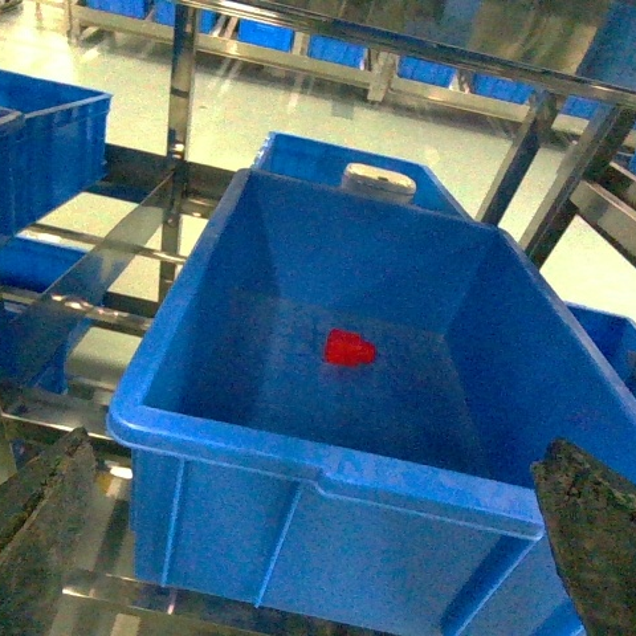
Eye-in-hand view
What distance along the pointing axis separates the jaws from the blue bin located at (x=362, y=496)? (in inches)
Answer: Approximately 4.4 inches.
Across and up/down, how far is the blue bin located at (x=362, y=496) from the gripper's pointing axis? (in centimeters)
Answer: Right by 3.7 centimeters, then down by 13.7 centimeters.
